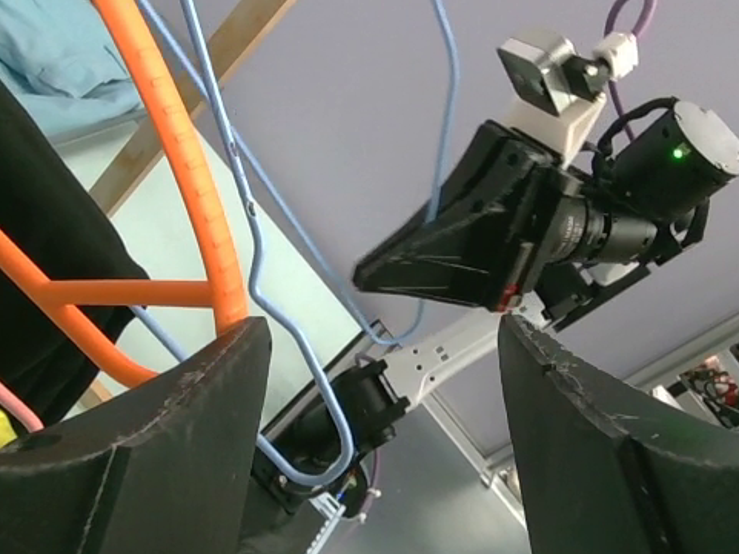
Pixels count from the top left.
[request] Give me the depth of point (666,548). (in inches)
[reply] 2.4
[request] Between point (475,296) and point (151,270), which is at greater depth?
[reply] point (151,270)
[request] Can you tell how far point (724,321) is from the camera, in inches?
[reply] 31.6
